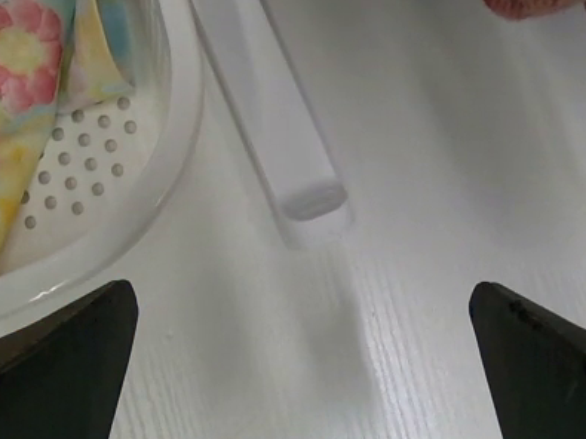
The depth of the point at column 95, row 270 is 17.6 centimeters.
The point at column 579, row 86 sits 28.2 centimeters from the camera.
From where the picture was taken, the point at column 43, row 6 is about 22.8 centimeters away.
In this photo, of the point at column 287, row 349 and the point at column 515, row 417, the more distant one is the point at column 287, row 349.
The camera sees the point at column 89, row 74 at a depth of 24.7 centimeters.
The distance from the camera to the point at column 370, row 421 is 25.2 centimeters.
